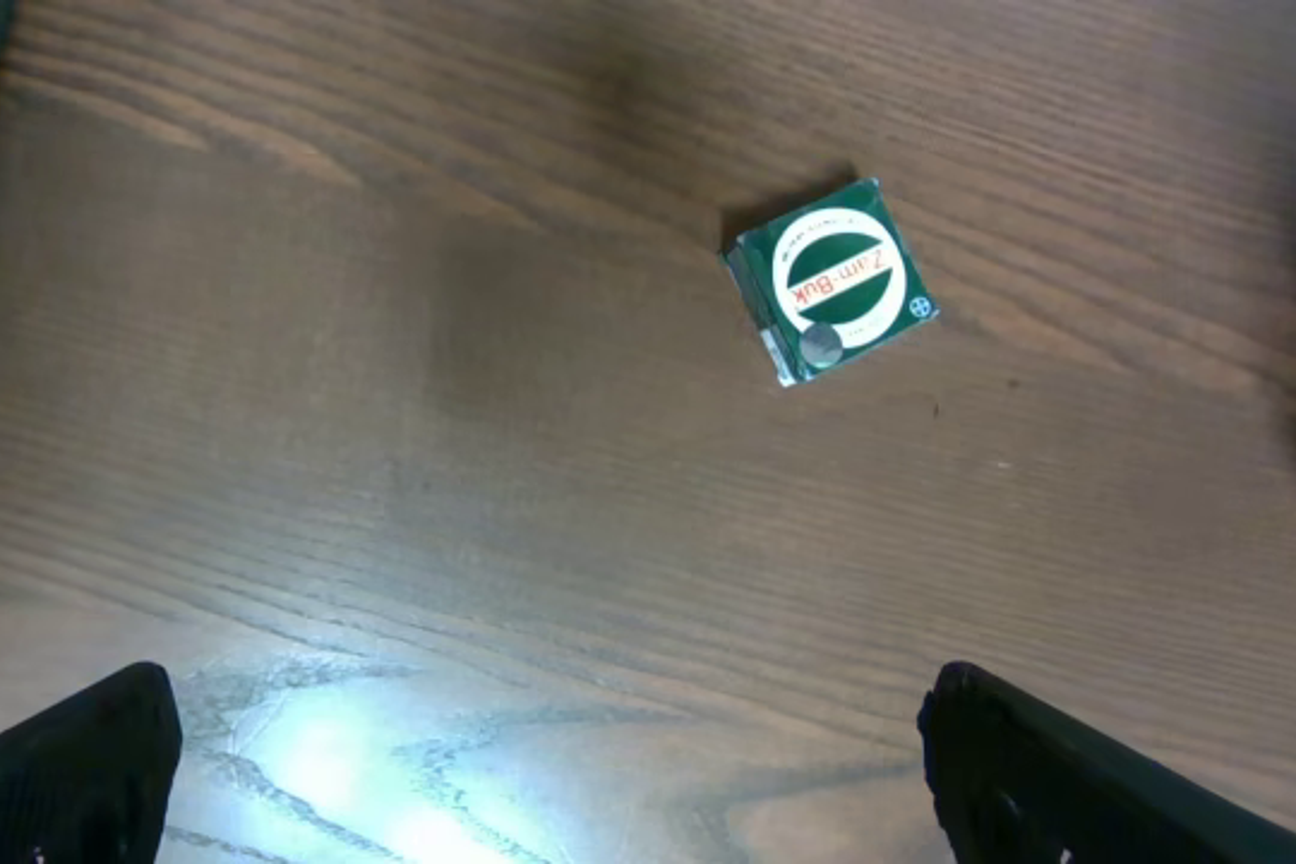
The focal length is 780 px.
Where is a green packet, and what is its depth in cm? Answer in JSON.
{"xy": [822, 267], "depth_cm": 30.6}
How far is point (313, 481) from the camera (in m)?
0.302
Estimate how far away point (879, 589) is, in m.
0.325
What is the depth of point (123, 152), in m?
0.302
